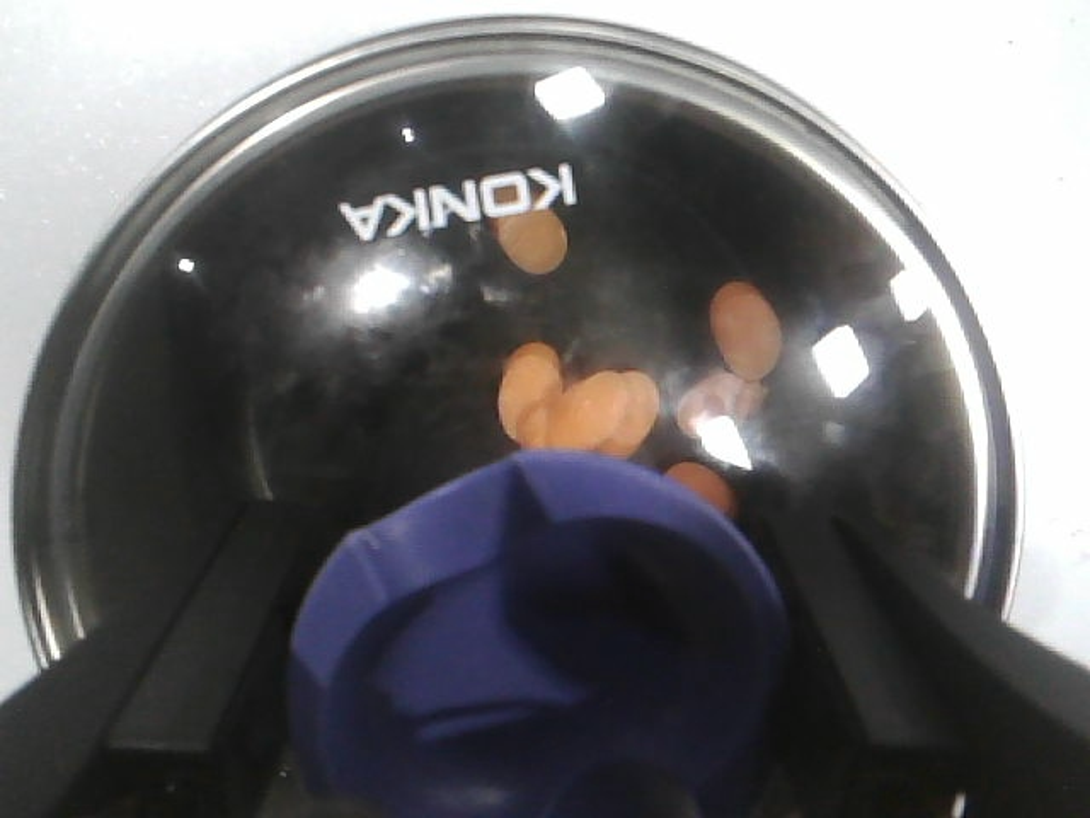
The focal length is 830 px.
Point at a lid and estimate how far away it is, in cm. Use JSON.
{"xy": [297, 324], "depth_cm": 21.0}
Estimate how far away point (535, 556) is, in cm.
9.0
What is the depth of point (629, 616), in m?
0.095
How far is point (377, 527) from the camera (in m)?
0.087
